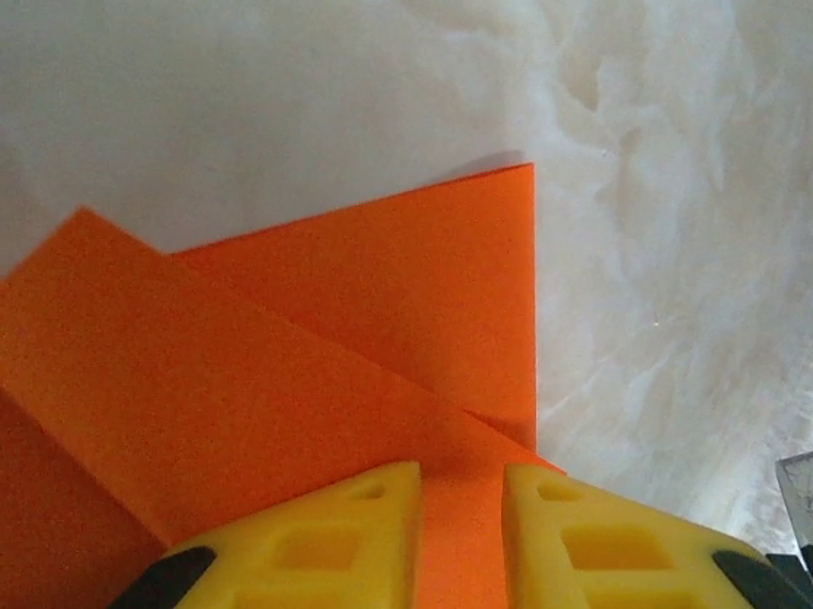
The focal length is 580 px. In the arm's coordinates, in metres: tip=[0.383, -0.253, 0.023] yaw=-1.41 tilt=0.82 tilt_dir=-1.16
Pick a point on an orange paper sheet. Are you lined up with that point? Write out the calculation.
Orange paper sheet: at (198, 408)
Where the gripper would land if lowered vertically: (447, 482)
Gap right in the image ≈ -0.036 m
Gap up in the image ≈ 0.026 m
Image right, in the arm's axes = (cos(yaw), sin(yaw)) = (cos(-1.41), sin(-1.41)) = (0.160, -0.987)
Image up, in the arm's axes = (-sin(yaw), cos(yaw)) = (0.987, 0.160)
Move = gap right * image right + gap up * image up = -0.036 * (0.160, -0.987) + 0.026 * (0.987, 0.160) = (0.020, 0.040) m
Goal = tip + move = (0.383, -0.253) + (0.020, 0.040) = (0.403, -0.213) m
Length of the move = sqrt(0.020^2 + 0.040^2) = 0.045 m
Lined up (within 0.02 m)? 0.045 >= 0.02, so no
